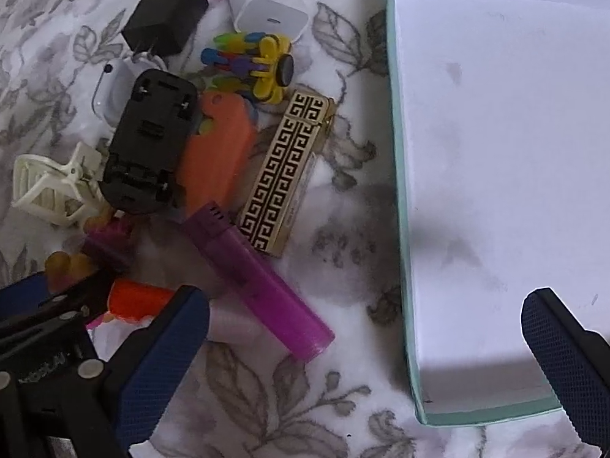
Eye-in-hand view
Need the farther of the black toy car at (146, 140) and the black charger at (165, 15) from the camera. black charger
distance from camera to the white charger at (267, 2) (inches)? 7.0
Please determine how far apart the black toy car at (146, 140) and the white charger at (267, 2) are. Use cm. 9.2
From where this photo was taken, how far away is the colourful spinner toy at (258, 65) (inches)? 6.5
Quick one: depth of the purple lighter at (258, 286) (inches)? 5.8
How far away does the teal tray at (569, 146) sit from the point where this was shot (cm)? 17.5
